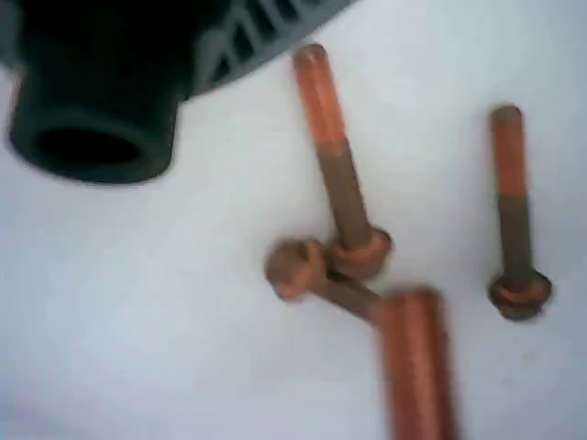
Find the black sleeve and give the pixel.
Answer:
(91,119)

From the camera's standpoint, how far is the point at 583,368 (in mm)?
205

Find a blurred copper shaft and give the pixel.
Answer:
(417, 367)

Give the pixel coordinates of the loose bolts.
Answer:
(334,164)
